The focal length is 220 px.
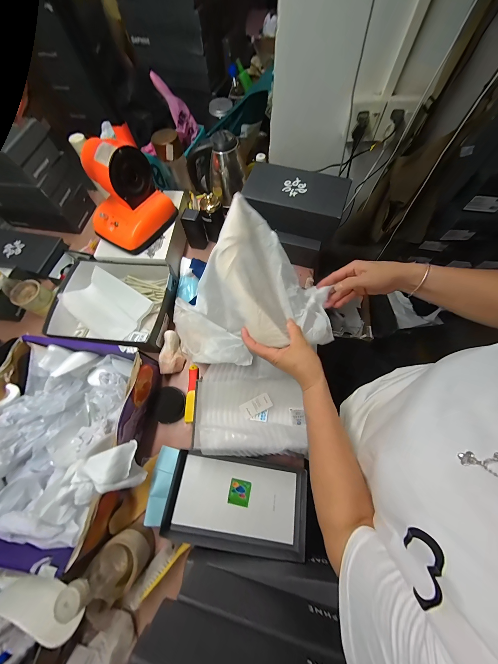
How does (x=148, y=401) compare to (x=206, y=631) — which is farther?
(x=148, y=401)

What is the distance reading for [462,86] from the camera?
0.602 meters

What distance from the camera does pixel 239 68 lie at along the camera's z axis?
885 millimetres

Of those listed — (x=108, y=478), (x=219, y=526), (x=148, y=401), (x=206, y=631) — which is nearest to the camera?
(x=206, y=631)

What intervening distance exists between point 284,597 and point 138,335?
2.178 ft

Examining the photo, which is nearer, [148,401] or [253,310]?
[253,310]

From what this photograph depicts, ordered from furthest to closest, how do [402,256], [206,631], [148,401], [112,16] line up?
[112,16] > [402,256] > [148,401] > [206,631]

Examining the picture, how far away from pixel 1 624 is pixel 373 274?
33.28 inches

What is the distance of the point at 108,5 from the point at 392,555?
2.218m

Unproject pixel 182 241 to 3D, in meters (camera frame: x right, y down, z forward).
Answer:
(-0.223, -0.306, 0.733)

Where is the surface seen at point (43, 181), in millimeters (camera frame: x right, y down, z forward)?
(-646, -474, 684)

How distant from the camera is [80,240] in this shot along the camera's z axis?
819 mm

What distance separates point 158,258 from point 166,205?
16.9cm

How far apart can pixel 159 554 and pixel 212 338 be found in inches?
19.10

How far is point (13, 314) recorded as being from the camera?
69.7cm

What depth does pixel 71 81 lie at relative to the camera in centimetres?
104.7

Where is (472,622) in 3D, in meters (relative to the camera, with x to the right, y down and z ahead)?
(0.133, 0.173, 0.129)

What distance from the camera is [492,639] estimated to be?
0.398 feet

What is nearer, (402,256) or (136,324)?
(136,324)

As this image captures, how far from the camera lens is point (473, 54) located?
51.7 cm

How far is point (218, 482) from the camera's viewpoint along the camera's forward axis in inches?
20.28

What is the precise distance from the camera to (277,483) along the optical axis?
0.525m

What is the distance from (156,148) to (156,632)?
40.81 inches
